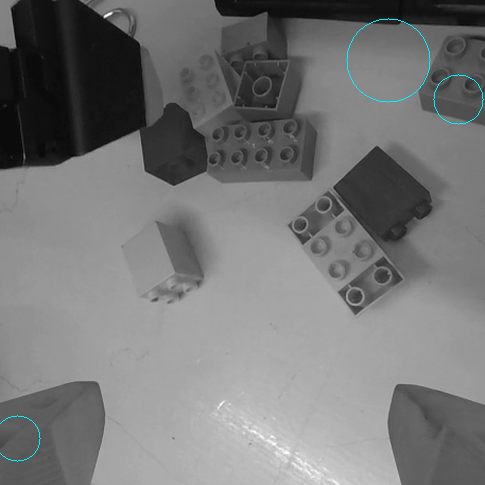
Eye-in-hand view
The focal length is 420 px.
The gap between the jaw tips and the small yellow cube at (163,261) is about 16.7 centimeters.
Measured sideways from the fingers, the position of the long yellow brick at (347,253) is 5.2 centimeters to the right.
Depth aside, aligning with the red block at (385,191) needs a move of 7.1 centimeters to the right and 0.6 centimeters up.
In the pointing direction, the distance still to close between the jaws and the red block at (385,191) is 13.6 centimeters.
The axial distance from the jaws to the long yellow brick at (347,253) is 12.2 centimeters.
